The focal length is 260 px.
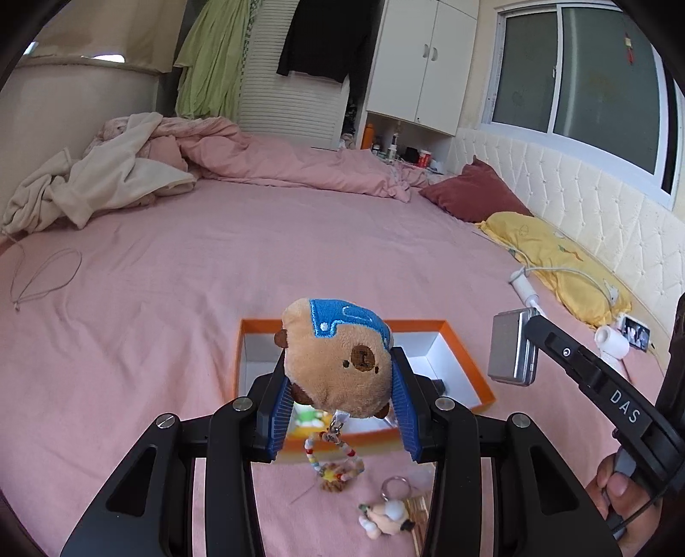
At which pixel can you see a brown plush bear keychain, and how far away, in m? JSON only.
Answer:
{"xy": [338, 364], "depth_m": 0.092}

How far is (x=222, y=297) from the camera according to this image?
360mm

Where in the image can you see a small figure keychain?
(385, 516)

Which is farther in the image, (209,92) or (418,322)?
(209,92)

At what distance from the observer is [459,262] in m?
0.606

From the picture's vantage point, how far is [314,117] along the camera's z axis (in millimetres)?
1286

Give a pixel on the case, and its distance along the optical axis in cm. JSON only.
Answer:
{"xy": [512, 349], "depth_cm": 15.1}

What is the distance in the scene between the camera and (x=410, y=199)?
1050 mm

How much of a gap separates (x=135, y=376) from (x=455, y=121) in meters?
1.936

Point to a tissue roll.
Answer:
[612, 343]

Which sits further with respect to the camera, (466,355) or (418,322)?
(418,322)

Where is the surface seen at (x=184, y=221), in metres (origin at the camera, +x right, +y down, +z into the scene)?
(-0.379, -0.159, 0.547)

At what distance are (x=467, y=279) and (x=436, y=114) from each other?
4.529 feet

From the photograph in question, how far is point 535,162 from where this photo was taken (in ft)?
2.878

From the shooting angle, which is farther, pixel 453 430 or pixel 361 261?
pixel 361 261

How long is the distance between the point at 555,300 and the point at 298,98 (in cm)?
152.4

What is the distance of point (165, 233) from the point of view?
0.485 meters

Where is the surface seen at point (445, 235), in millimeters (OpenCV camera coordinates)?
(324, -156, 753)

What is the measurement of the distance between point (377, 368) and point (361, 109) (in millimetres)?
1651

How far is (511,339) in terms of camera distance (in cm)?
15.4

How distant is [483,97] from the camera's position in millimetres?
1143

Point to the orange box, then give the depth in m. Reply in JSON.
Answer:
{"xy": [465, 356], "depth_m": 0.264}
